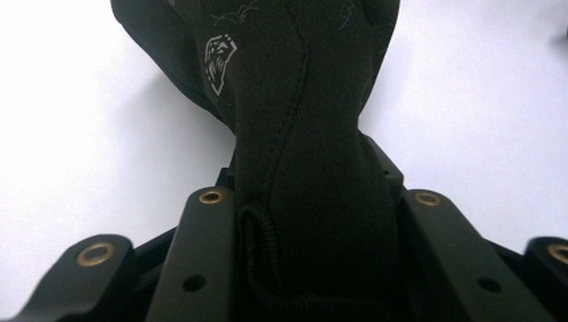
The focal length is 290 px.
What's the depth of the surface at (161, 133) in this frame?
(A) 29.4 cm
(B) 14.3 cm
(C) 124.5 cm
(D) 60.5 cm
B
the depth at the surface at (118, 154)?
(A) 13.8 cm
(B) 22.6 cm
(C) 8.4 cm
A
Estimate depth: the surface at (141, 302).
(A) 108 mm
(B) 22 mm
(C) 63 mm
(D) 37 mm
C
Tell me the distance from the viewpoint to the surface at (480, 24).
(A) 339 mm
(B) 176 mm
B
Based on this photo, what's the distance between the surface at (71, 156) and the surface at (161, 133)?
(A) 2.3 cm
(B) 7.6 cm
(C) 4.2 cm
C
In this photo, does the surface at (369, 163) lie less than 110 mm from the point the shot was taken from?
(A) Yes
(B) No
A
